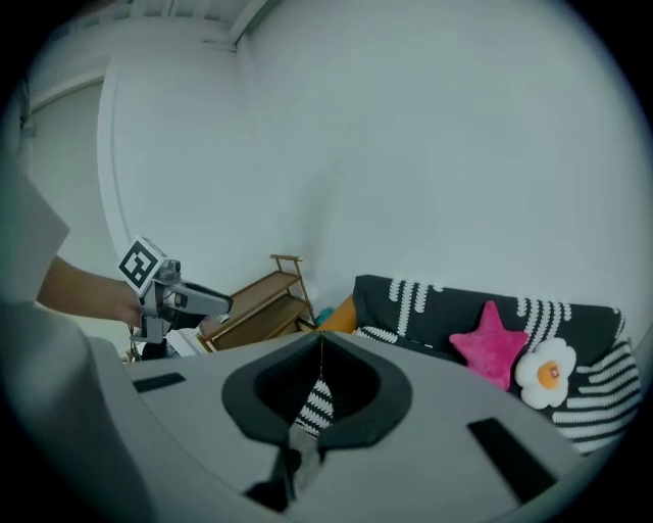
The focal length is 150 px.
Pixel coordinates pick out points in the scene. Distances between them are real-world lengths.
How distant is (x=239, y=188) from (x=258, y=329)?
98.1 centimetres

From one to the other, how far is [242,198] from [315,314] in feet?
3.546

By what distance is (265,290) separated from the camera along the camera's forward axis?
3.059ft

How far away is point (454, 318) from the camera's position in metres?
0.535

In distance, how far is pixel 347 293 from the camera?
103.7 centimetres

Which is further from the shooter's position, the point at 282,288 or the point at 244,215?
the point at 244,215

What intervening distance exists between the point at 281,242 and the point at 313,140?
790 mm

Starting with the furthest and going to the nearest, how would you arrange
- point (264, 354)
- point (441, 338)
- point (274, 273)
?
point (274, 273) > point (441, 338) > point (264, 354)

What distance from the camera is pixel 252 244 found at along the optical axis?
1.074 m

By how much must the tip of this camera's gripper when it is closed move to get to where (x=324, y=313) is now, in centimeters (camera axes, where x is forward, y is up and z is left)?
(109.0, -40.4, -1.5)

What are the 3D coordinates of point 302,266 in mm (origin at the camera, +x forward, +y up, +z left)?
(1240, -80, 174)

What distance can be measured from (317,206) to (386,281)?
58.4cm

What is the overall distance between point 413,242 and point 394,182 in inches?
10.98

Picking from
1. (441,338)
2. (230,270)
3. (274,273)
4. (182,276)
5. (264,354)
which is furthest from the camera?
(274,273)

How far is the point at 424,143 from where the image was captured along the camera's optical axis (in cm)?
45.2

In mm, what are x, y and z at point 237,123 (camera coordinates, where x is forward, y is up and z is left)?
(864, 1014, 659)

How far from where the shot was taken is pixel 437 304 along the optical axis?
0.590m

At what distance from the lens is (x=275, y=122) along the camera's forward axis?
837mm

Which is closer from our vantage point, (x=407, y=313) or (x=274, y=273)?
(x=407, y=313)

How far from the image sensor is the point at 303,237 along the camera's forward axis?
110.6 cm

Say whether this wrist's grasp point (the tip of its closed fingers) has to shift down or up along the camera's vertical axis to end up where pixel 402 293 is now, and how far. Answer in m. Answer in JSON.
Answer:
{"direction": "down", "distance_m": 0.131}

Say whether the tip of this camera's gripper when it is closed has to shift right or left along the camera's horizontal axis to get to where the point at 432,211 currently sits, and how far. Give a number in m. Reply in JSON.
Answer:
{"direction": "right", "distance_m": 0.446}

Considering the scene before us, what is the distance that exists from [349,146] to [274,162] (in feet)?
2.006

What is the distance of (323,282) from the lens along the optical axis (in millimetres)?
1145

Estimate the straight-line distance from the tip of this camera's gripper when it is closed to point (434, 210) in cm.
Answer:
66.6

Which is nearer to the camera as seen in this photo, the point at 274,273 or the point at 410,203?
the point at 410,203

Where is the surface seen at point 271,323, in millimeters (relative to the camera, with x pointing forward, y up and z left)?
(966, -453, 351)
